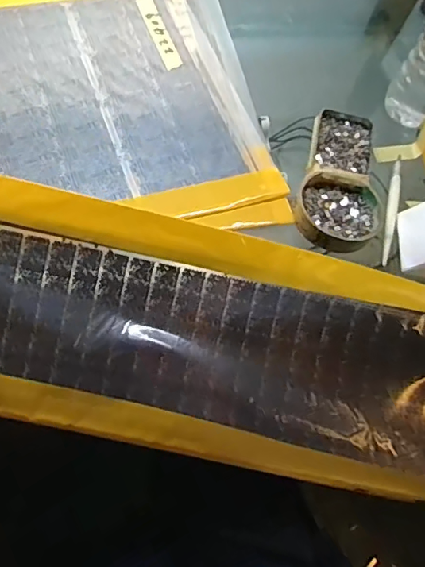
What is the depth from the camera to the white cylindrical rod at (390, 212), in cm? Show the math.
Opposite edges: (397, 158), (386, 266)
Actual size parallel to the image plane ≈ 10.7 cm
Size in the image = √((397 - 386)² + (266 - 158)²) = 109 px
Focal length ≈ 500 px
Distance = focal length · actual size / size in the image = 500 · 10.7 / 109 = 49.1 cm
